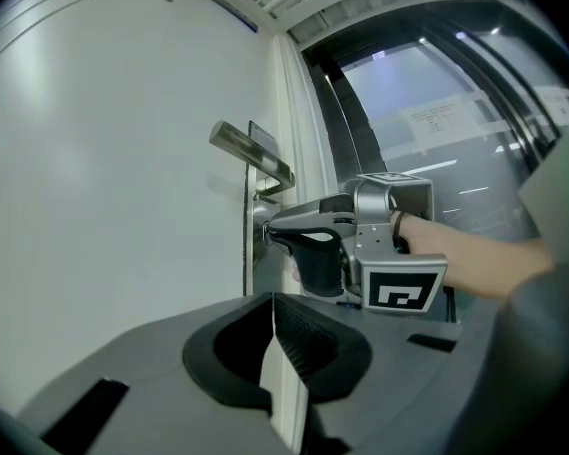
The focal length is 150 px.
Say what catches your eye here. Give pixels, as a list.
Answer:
- white notice (439, 121)

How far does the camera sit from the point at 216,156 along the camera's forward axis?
0.578 ft

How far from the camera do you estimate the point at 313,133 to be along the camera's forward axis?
350 millimetres

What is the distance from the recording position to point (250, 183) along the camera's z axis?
0.703 ft

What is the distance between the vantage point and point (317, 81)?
2.254 feet

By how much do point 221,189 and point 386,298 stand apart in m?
0.205

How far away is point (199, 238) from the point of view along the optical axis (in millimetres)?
149

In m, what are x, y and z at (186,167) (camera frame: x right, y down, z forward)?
(-0.110, -0.067, 0.142)

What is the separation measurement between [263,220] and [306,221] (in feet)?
0.249

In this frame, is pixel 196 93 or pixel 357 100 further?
pixel 357 100

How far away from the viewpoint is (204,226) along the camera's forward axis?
0.511 feet

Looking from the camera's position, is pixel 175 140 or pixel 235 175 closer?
pixel 175 140

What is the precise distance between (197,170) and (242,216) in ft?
0.275

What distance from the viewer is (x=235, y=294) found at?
0.579 feet

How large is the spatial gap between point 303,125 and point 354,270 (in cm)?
36.3

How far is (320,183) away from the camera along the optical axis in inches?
12.74

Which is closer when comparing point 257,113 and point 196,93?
point 196,93

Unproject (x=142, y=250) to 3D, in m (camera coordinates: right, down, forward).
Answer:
(-0.125, 0.022, 0.101)
